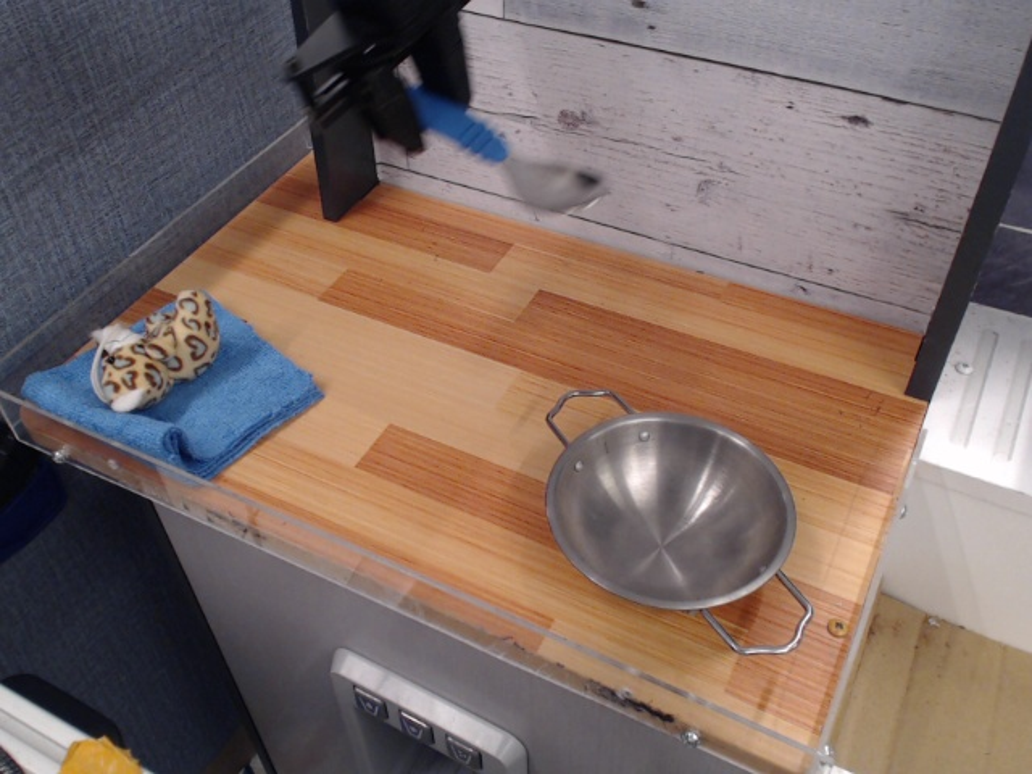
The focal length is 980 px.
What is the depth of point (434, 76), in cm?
44.4
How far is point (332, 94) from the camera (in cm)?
39.9
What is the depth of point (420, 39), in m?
0.420
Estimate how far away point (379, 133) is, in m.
0.443
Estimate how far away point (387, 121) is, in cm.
41.6
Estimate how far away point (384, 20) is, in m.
0.379
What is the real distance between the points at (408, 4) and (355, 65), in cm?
4.1
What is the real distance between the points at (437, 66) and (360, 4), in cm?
6.0
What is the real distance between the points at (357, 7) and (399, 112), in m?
0.047
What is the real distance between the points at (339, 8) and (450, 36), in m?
0.050
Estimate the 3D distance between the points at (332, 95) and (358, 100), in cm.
1.9
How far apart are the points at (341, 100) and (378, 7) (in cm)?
4.4
